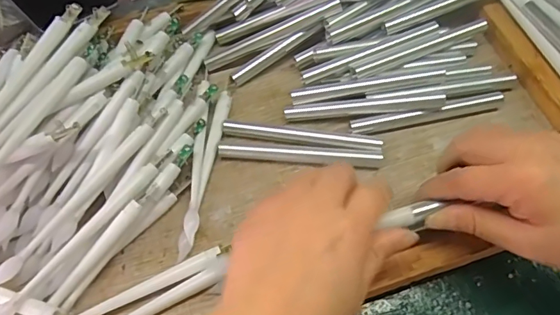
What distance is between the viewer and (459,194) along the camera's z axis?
0.908 ft

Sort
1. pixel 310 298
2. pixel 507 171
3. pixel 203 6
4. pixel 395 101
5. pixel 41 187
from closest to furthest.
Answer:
1. pixel 310 298
2. pixel 507 171
3. pixel 41 187
4. pixel 395 101
5. pixel 203 6

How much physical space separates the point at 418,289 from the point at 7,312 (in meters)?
0.265

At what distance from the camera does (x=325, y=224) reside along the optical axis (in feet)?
0.772

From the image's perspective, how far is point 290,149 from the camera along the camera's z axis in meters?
0.366

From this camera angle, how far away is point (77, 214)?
320mm

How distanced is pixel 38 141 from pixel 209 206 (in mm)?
124

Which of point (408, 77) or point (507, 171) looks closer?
point (507, 171)

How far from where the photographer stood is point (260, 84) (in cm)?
40.5

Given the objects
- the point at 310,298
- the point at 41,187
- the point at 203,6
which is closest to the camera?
the point at 310,298

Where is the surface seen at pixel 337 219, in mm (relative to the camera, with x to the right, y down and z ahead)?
(30, 32, 238)

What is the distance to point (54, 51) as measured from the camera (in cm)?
34.4

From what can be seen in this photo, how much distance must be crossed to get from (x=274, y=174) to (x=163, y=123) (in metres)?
0.092

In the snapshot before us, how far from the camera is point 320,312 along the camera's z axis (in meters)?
0.220

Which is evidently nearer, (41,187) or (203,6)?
(41,187)

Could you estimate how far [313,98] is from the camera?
373 mm

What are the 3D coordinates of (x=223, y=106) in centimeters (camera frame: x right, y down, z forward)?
(-4.7, -4.2, 38.2)

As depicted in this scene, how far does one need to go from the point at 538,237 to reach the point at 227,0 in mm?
302

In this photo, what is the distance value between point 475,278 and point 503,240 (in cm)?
6.3

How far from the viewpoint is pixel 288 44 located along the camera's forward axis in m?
0.402

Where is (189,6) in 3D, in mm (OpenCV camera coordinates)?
(-83, -139, 428)

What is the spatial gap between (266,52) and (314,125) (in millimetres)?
83
